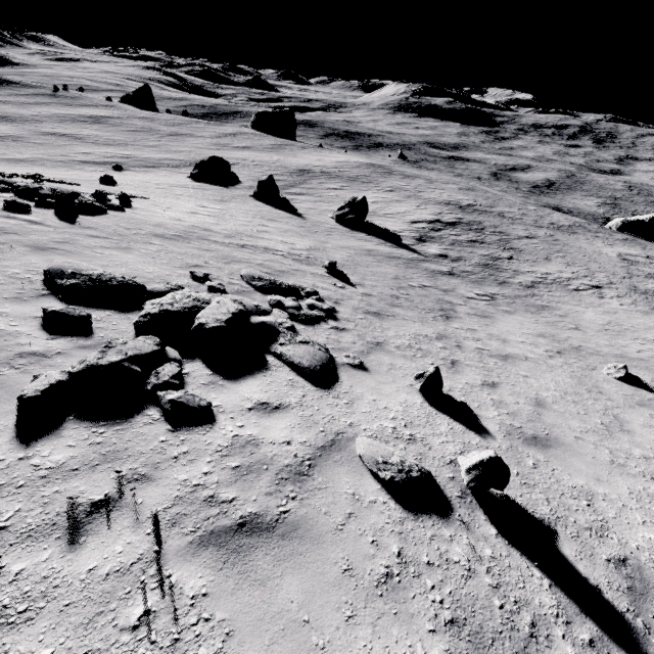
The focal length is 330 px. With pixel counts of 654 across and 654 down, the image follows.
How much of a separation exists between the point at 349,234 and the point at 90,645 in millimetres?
22961

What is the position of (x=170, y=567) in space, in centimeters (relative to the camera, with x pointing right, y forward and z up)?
(-137, 285, -210)

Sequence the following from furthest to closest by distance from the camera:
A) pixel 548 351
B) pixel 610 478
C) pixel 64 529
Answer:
pixel 548 351 > pixel 610 478 > pixel 64 529

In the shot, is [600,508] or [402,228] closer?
[600,508]

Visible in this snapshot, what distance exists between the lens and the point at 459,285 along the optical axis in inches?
690

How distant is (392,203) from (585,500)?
33.2 meters

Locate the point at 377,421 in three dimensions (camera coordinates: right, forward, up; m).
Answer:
(0.86, 5.58, -1.61)

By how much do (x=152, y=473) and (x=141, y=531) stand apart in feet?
2.13

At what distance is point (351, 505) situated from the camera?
12.8 feet

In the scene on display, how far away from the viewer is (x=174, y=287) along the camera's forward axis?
794 cm

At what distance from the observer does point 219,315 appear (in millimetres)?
6621

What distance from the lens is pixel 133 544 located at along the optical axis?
2949 millimetres

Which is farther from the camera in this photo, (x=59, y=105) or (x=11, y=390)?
(x=59, y=105)

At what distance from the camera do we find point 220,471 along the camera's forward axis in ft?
12.6

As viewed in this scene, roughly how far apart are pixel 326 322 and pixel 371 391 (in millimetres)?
3201

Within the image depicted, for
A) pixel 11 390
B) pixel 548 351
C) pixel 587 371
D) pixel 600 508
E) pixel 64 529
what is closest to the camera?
pixel 64 529

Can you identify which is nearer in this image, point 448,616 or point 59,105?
point 448,616

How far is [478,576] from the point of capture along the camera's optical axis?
3604 mm

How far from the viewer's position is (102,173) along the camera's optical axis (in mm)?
33156

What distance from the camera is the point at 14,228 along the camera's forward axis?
916 cm

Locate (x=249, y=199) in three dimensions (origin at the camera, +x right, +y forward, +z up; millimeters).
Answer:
(-6702, 28406, 11052)

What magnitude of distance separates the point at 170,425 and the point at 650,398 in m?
13.3

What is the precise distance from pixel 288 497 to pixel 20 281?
699 cm
